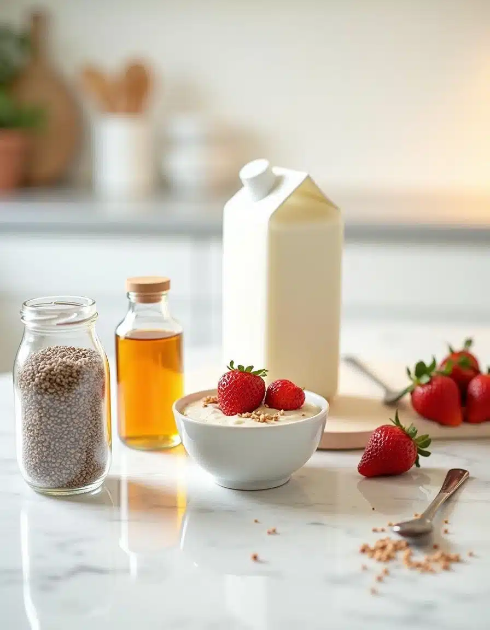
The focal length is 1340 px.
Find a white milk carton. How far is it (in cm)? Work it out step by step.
Position in the image: (283, 278)
Opposite edges: (266, 161), (297, 384)
Apparent span = sqrt((297 - 266)^2 + (384 - 161)^2) = 225 px
Actual span: about 19.6 cm
Depth = focal length * actual span / apparent span = 1340 * 19.6 / 225 = 116.7 cm
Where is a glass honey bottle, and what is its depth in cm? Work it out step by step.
Position in the image: (149, 367)
Opposite edges: (149, 276), (149, 448)
Apparent span = 448 - 276 = 172 px
Actual span: about 14.3 cm
Depth = focal length * actual span / apparent span = 1340 * 14.3 / 172 = 111.4 cm
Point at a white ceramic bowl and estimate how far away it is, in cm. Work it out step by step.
Position in the image: (250, 446)
Opposite edges: (182, 443), (316, 447)
Apparent span = sqrt((316 - 182)^2 + (447 - 443)^2) = 134 px
Actual span: about 9.9 cm
Depth = focal length * actual span / apparent span = 1340 * 9.9 / 134 = 99.0 cm
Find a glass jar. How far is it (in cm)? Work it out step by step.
Position in the image: (61, 397)
Opposite edges: (57, 297), (66, 494)
Apparent span = sqrt((66 - 57)^2 + (494 - 297)^2) = 197 px
Actual span: about 14.7 cm
Depth = focal length * actual span / apparent span = 1340 * 14.7 / 197 = 100.0 cm
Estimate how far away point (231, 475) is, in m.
1.002
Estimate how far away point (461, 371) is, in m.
1.175
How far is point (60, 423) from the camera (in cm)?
98.9
